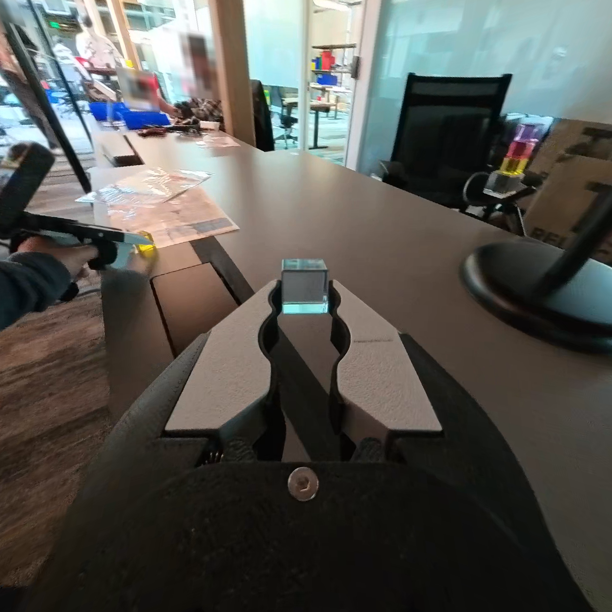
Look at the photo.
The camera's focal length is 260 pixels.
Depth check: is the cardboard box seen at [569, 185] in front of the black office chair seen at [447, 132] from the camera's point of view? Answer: Nope
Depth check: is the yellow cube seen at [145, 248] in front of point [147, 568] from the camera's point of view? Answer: Nope
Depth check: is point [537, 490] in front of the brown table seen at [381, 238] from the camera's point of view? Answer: Yep
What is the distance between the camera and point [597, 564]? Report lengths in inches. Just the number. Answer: 7.0
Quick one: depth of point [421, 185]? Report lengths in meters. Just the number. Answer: 1.338
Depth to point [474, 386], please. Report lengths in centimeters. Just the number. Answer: 27.7
